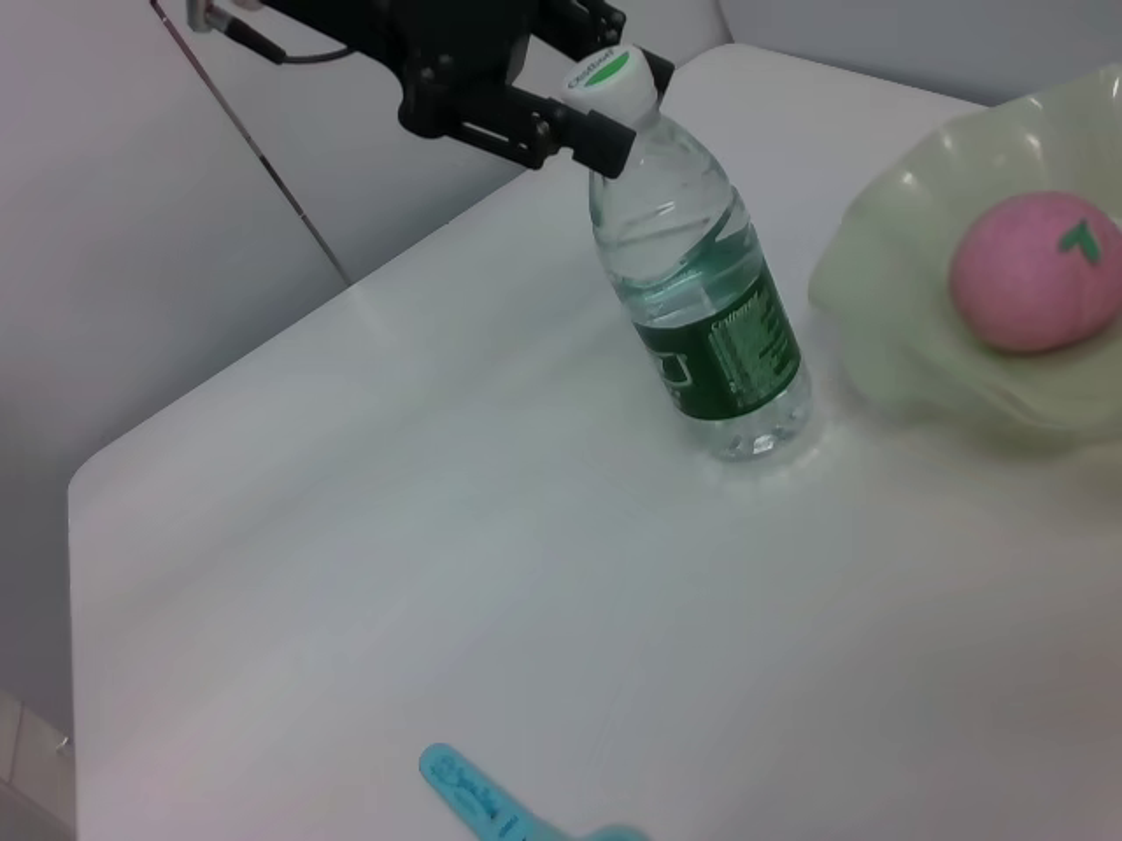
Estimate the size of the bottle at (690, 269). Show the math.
True size ≈ 17.7 cm
Opposite edges: (586, 60), (779, 447)
Size in the image = √((779 - 586)² + (447 - 60)²) = 432 px
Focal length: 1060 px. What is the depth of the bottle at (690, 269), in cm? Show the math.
Depth = focal length · true size / size in the image = 1060 · 17.7 / 432 = 43.4 cm
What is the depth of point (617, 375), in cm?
56.8
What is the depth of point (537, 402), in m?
0.582
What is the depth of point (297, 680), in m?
0.499
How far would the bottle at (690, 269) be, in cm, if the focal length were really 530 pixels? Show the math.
Depth = focal length · true size / size in the image = 530 · 17.7 / 432 = 21.7 cm
